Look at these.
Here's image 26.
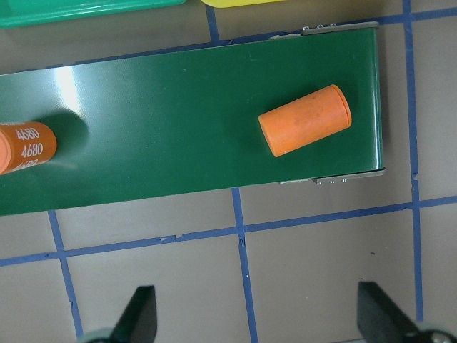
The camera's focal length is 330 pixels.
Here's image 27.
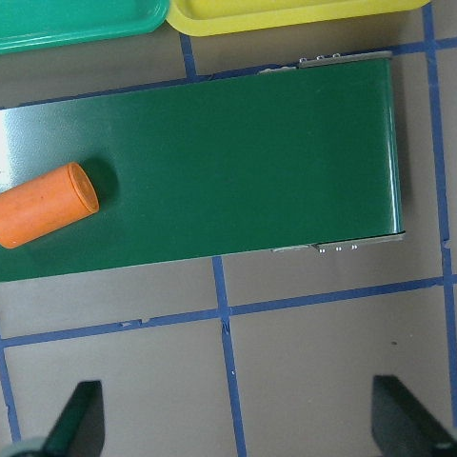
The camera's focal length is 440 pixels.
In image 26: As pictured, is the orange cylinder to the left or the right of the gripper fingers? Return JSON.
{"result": "right"}
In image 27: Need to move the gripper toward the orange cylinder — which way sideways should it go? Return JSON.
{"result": "left"}
